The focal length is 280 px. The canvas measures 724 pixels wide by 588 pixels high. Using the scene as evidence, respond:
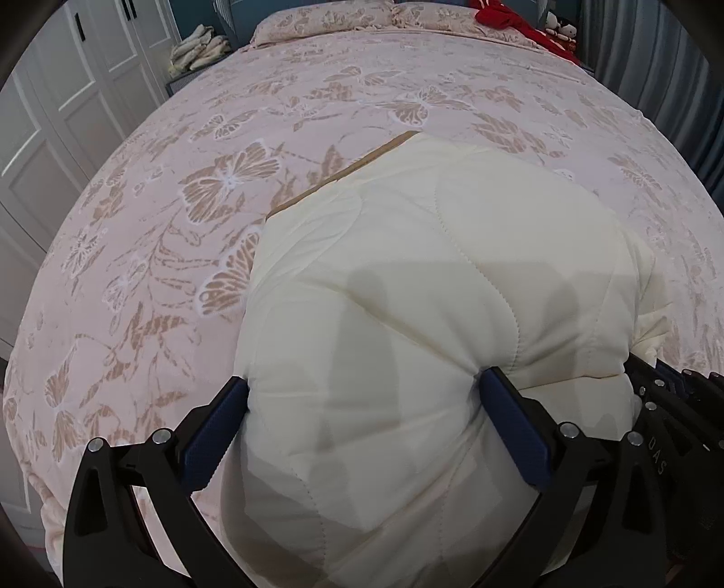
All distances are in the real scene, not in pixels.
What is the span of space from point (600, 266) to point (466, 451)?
0.333ft

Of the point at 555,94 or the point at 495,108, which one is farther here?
the point at 555,94

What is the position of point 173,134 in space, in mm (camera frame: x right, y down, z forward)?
(-366, -312, 383)

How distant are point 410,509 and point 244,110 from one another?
0.548 meters

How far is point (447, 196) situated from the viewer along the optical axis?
0.118 meters

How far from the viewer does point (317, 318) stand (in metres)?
0.101

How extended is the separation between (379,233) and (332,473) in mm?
95

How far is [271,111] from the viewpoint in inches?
13.86

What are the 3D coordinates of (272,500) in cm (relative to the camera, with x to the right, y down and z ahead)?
(-3.4, 7.8, 8.0)

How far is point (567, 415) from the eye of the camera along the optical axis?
0.277ft

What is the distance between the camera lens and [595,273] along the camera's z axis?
92mm

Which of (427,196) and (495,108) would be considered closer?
(427,196)

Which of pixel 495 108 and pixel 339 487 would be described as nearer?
pixel 339 487

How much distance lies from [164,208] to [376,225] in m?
0.289

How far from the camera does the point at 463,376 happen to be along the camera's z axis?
0.335 feet

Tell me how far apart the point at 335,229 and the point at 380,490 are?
109mm

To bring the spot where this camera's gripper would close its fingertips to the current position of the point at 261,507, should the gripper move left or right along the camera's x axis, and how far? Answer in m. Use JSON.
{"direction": "left", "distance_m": 0.039}

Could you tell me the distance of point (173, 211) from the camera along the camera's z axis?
0.255 metres

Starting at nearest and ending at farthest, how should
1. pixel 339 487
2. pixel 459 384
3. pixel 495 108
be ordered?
pixel 339 487
pixel 459 384
pixel 495 108

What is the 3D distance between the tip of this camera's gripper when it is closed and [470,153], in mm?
127

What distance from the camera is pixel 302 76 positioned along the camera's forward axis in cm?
44.0

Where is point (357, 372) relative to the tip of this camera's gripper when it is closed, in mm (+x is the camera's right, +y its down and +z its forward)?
(-1, -8, -38)

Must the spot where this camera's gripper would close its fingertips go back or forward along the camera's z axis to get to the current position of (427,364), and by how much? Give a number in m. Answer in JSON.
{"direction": "back", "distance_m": 0.032}

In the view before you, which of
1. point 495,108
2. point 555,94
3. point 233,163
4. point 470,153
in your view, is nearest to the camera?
point 470,153

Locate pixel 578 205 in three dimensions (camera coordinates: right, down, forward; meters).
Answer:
(0.108, -0.045, 0.103)

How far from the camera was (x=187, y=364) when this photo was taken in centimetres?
16.4

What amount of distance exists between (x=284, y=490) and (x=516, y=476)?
8.6 cm
